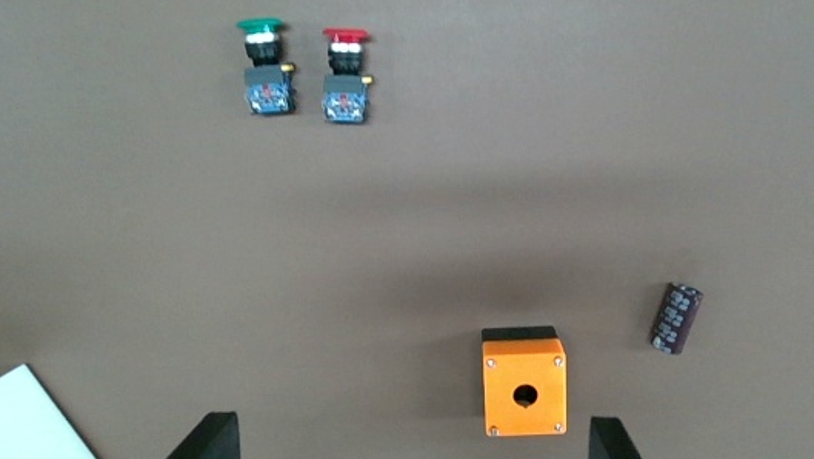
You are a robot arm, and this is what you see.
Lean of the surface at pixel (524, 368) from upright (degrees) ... 86
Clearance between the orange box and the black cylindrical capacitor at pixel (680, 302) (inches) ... 3.6
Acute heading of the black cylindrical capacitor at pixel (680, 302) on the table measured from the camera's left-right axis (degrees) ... 73
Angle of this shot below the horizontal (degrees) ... 75
